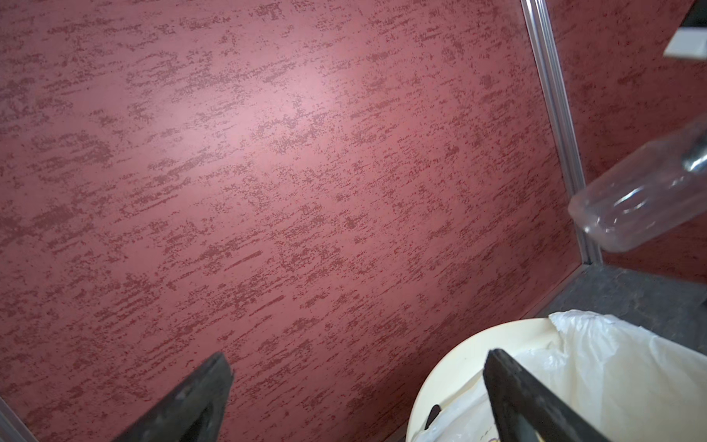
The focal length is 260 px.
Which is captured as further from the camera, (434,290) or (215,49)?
(434,290)

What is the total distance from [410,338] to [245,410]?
346 mm

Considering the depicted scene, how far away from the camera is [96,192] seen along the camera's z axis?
1.224 feet

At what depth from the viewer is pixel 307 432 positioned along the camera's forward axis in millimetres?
519

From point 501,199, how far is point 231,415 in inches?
28.23

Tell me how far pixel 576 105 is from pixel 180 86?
2.899 feet

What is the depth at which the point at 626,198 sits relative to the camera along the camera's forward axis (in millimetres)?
259

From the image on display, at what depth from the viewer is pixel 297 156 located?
462 millimetres

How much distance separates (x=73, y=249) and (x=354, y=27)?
0.557 metres

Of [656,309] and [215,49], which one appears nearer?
[215,49]

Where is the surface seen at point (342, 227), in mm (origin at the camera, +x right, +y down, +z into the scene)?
(-21, 12, 502)

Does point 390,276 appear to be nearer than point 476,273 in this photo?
Yes

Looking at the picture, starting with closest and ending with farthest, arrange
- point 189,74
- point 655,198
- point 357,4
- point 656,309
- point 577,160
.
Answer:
point 655,198, point 189,74, point 357,4, point 656,309, point 577,160

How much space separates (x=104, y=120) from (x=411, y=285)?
0.581 m

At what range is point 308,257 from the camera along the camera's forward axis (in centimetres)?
48.4

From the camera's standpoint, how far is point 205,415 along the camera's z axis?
0.083 m

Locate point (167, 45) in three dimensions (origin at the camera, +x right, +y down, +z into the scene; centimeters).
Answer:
(-27.5, -24.3, 38.4)

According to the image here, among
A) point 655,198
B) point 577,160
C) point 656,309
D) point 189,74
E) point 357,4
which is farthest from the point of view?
point 577,160

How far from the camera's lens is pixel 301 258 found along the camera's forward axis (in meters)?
0.480

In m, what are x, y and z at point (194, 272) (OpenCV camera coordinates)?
(-0.255, 0.077, 0.425)

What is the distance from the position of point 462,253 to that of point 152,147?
2.050 feet

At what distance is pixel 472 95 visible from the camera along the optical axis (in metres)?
0.594

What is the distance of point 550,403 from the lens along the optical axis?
68 mm
